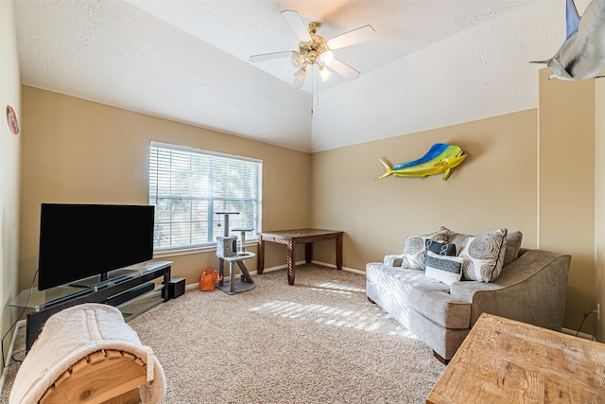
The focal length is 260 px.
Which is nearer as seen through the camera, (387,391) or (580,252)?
(387,391)

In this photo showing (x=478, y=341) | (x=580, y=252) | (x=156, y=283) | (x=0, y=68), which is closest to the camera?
(x=478, y=341)

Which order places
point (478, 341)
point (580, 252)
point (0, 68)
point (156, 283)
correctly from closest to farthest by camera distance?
1. point (478, 341)
2. point (0, 68)
3. point (580, 252)
4. point (156, 283)

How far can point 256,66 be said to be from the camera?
320cm

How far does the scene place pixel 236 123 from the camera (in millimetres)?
3957

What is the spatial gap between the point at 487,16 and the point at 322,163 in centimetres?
327

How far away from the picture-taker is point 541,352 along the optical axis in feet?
3.51

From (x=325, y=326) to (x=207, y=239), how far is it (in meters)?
2.27

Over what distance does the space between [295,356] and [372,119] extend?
133 inches

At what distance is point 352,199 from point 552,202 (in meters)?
2.64

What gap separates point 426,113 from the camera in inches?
137

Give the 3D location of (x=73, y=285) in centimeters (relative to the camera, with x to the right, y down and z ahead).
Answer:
(-207, 75, 232)

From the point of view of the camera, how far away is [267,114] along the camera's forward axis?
4031 millimetres

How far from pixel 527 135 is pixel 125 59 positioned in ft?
14.3

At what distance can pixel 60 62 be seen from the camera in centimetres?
241

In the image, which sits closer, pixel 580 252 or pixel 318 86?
pixel 580 252

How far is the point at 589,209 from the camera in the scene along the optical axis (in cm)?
233

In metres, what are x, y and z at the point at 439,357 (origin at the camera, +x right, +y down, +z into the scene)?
(1.07, 1.21, 2.01)

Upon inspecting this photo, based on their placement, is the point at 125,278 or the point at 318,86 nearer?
the point at 125,278

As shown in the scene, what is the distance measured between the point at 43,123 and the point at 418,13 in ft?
12.2

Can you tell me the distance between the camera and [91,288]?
7.41ft

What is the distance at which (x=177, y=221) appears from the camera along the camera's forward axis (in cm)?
359

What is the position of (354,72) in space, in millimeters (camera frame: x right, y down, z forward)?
(497, -1248, 2479)
